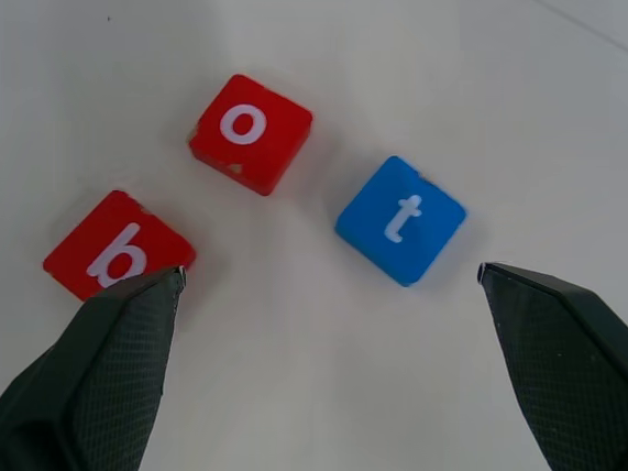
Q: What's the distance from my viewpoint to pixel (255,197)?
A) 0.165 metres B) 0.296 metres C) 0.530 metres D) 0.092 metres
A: A
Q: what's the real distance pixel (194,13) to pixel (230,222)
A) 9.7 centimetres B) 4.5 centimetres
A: A
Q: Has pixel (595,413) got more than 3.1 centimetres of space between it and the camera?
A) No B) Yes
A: B
